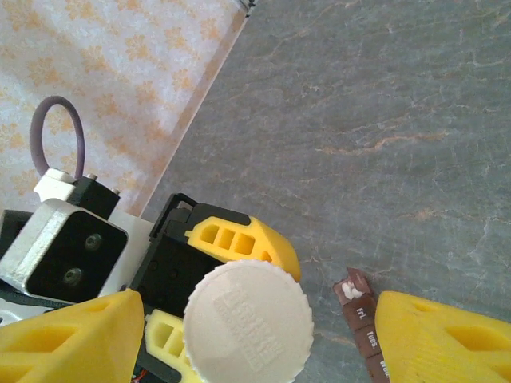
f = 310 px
the white cap @ column 249, row 325 sideways correction: Left by 3 millimeters
the white cap @ column 249, row 325 above/below tool axis (wrist cam): Down by 6 millimeters
